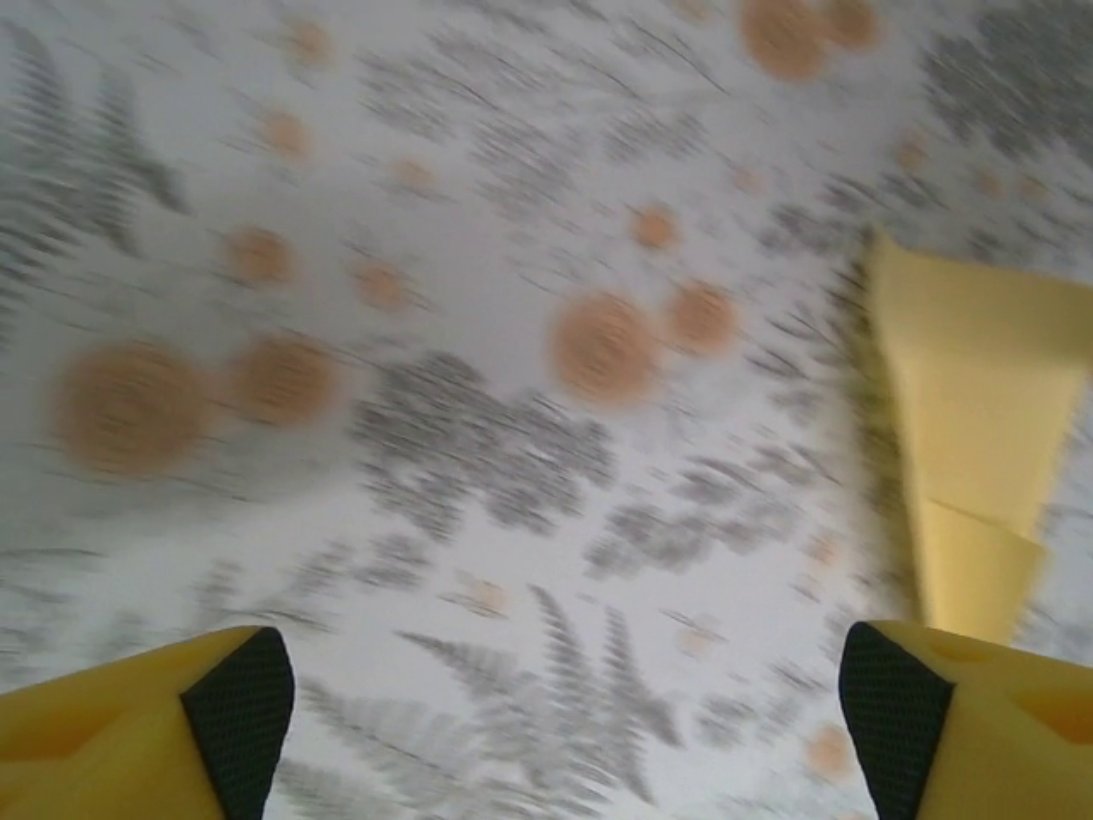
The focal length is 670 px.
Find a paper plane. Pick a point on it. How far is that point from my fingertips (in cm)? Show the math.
Where the fingertips would meet: at (565, 654), depth ≈ 9.4 cm
Paper plane: at (979, 395), depth ≈ 25.9 cm
Ahead = object depth − fingertip depth = 25.9 − 9.4 = 16.5 cm
Right of the fingertips ≈ 16.6 cm
Down from the fingertips ≈ -4.0 cm
Total distance = √(ahead² + right² + down²) = √(16.5² + 16.6² + (-4.0)²) = 23.7 cm
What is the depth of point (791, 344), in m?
0.260
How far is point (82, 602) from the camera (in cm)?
17.6
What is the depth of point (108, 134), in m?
0.199
